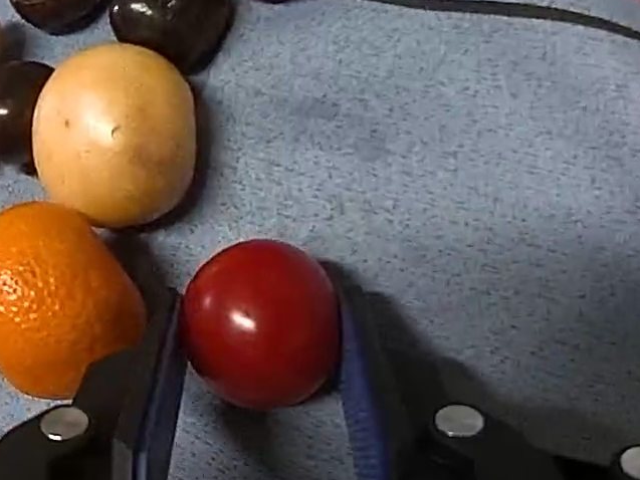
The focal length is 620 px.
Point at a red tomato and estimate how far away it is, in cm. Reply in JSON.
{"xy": [258, 307], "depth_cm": 10.6}
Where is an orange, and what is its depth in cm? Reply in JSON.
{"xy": [51, 302], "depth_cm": 11.5}
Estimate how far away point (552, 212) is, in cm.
11.9
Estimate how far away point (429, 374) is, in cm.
9.2
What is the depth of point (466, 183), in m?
0.129
